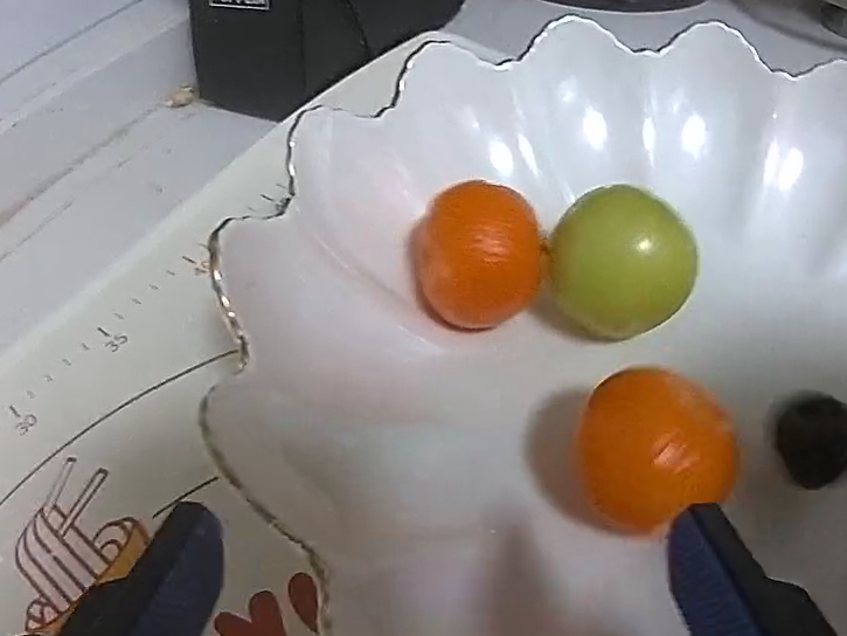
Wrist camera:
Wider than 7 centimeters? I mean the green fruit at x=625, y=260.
no
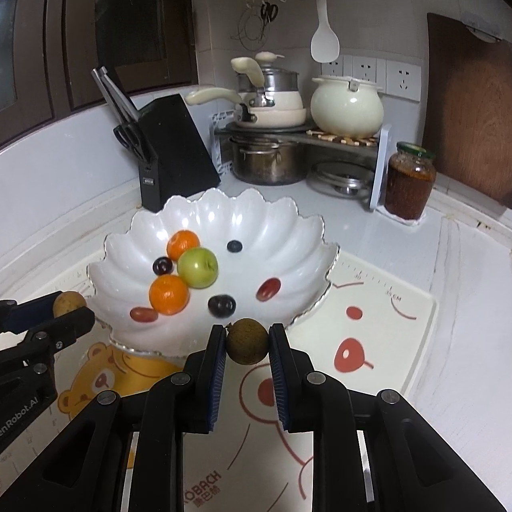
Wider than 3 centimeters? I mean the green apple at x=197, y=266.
yes
